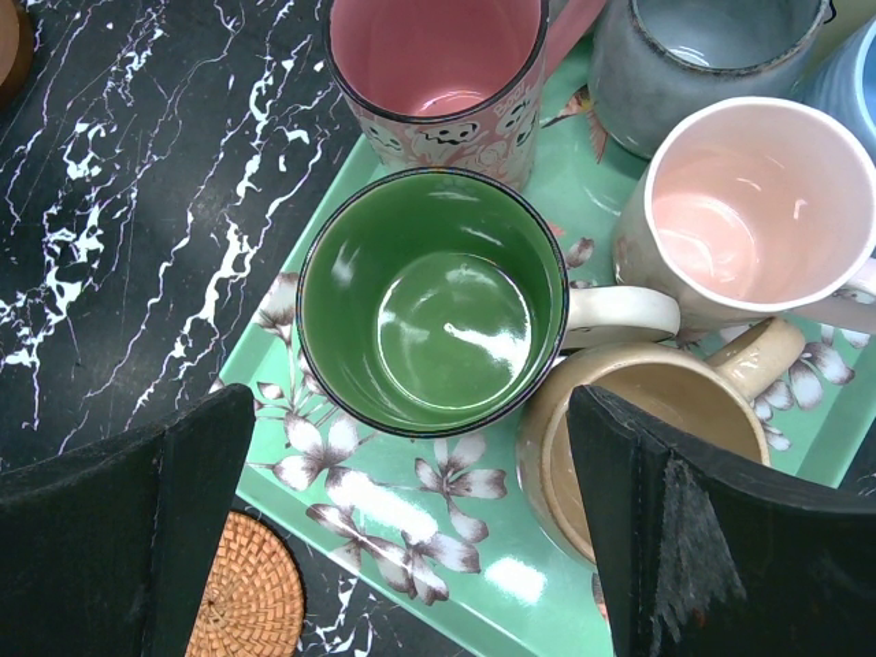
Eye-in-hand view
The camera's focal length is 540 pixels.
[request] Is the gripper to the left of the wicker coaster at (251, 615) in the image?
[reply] no
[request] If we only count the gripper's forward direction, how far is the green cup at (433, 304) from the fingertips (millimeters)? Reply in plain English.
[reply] Around 119mm to go.
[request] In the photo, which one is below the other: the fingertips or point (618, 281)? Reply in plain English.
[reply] In the photo, the fingertips are below point (618, 281).
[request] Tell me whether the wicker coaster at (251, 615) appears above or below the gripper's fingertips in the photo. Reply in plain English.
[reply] The wicker coaster at (251, 615) appears below the gripper's fingertips in the photo.
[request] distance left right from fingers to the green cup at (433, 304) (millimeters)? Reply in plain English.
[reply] 7mm right, roughly.
